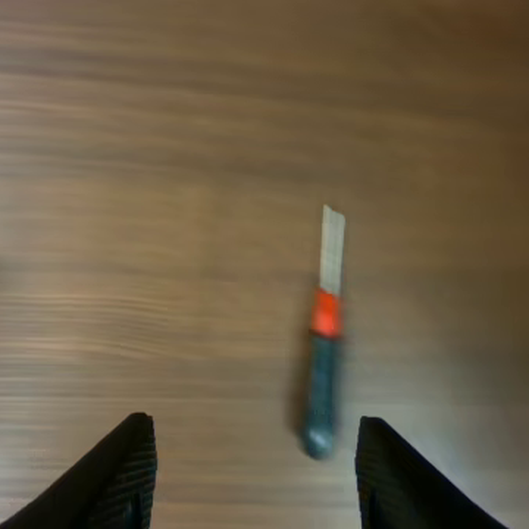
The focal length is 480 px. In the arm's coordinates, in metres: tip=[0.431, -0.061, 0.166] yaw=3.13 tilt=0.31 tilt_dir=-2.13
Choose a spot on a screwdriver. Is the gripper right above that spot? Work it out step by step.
Screwdriver: at (325, 325)
Where the gripper would land: (206, 273)
Error right in the picture ≈ 0.067 m
Error up in the picture ≈ -0.031 m
Picture right, in the arm's axes = (cos(yaw), sin(yaw)) = (cos(3.13), sin(3.13)) = (-1.000, 0.012)
Picture up, in the arm's axes = (-sin(yaw), cos(yaw)) = (-0.012, -1.000)
Move = error right × picture right + error up × picture up = 0.067 × (-1.000, 0.012) + (-0.031) × (-0.012, -1.000) = (-0.067, 0.032) m
New position = tip + move = (0.431, -0.061) + (-0.067, 0.032) = (0.364, -0.029) m
Length of the move = √((-0.067)² + 0.032²) = 0.074 m
Lined up (within 0.02 m)? 0.074 ≥ 0.02, so no
